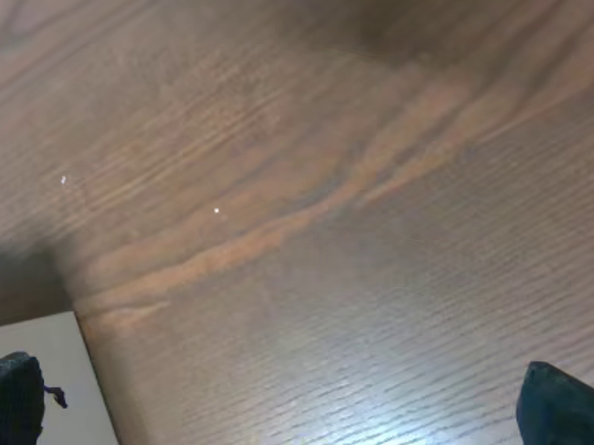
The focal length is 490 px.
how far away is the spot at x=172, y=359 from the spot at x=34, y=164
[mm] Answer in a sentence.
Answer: That's roughly 181 mm.
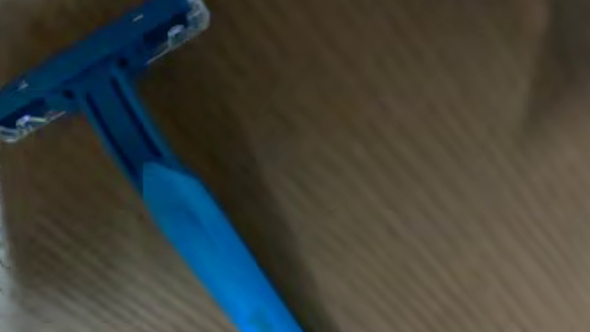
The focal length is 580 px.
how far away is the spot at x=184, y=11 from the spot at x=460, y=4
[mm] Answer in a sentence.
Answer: That's roughly 57 mm.
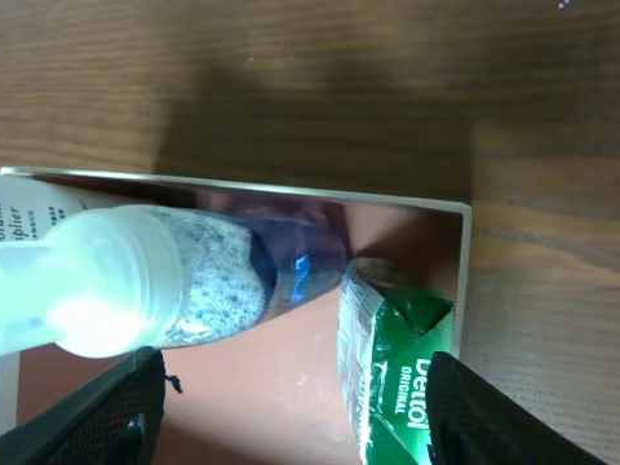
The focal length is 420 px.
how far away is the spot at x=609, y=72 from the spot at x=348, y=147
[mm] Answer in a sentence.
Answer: That's roughly 113 mm.
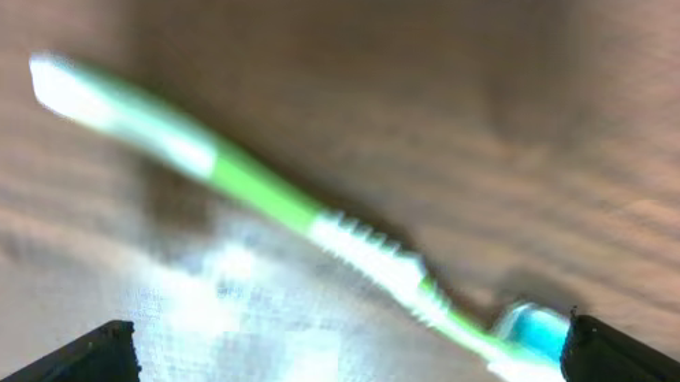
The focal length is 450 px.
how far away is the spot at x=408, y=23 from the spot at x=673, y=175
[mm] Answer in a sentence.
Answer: That's roughly 102 mm.
